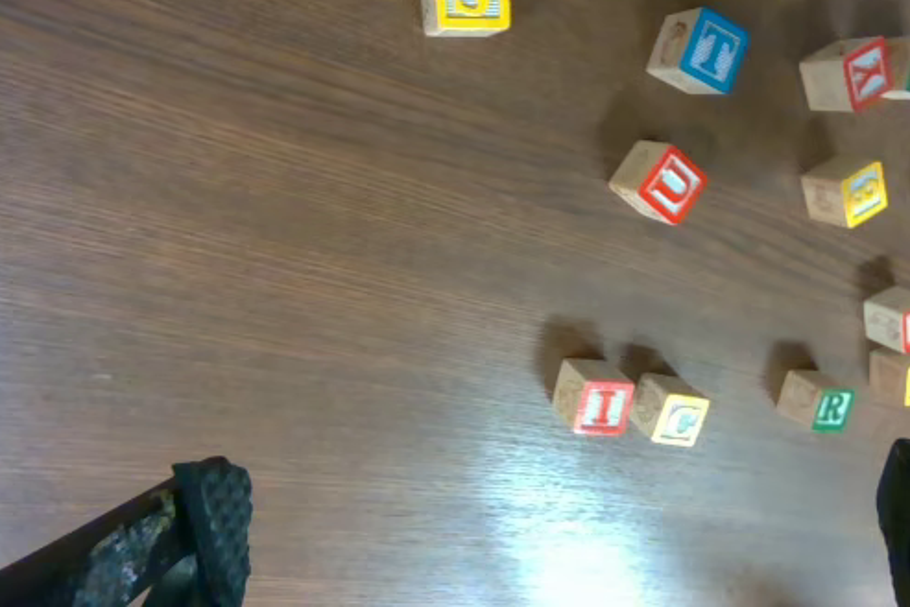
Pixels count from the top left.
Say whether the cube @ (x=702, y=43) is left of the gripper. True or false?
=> False.
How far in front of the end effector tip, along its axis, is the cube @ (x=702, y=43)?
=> 22.8cm forward.
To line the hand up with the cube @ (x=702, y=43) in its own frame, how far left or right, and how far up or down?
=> 7.4cm right / 4.7cm up.
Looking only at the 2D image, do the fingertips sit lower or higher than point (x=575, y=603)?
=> Higher.
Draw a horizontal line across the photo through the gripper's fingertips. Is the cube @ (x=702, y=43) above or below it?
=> Above.
